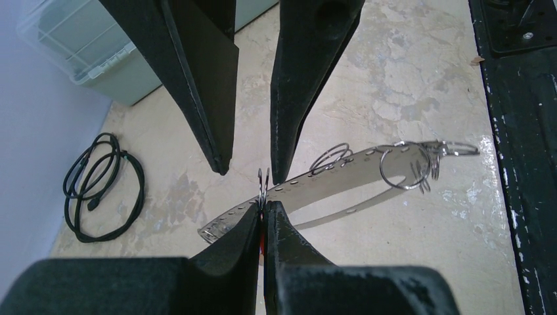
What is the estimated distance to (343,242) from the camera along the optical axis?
337 millimetres

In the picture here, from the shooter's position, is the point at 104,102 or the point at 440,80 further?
the point at 104,102

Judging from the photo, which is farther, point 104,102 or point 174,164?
point 104,102

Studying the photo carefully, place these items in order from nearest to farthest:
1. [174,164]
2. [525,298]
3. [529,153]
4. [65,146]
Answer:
[525,298] → [529,153] → [174,164] → [65,146]

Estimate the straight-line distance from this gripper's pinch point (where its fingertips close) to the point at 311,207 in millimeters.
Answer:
228

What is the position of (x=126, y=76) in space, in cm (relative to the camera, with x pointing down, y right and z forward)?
(-15.8, -29.7, 53.0)

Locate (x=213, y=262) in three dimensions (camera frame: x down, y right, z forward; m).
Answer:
(0.026, -0.018, 0.072)

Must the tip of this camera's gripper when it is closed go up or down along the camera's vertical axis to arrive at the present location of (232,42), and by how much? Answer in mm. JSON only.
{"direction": "up", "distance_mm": 70}

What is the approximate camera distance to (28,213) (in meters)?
0.519

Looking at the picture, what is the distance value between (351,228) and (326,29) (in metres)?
0.304

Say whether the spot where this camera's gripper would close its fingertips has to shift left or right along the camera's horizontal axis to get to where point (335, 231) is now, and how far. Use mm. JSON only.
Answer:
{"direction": "right", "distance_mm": 73}

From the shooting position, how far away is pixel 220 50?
0.101 m

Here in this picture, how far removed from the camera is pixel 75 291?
3.1 centimetres

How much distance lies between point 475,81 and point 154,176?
50.9cm

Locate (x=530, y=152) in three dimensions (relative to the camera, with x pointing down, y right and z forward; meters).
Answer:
(-0.008, 0.266, 0.300)

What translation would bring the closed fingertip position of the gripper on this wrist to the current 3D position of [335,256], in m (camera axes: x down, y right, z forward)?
(0.090, 0.070, 0.186)

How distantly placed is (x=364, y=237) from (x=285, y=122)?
0.909ft

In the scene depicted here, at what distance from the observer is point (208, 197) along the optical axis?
43.5cm

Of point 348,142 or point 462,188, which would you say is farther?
point 348,142

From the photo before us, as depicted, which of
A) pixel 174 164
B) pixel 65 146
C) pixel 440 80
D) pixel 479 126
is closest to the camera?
pixel 479 126

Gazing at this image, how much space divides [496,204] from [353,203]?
0.149 meters

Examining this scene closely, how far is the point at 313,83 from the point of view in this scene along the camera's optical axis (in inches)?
3.16

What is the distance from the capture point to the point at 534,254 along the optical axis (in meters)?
0.267

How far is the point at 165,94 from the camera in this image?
1.895ft

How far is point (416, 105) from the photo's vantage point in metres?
0.372

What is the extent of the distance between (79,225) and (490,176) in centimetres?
65.0

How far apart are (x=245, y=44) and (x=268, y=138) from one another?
0.736 ft
